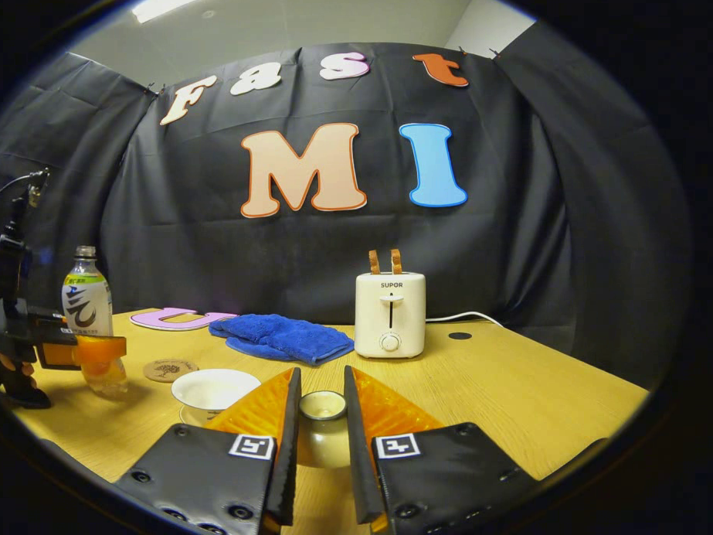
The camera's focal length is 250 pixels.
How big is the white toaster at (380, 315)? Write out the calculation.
Physical size ≈ 13.0 cm
Opposite edges: (355, 315), (425, 315)
Size in the image = 425 - 355 = 70 px
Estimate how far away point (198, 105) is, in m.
0.78
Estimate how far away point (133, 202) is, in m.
0.75
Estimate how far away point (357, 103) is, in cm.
68.5
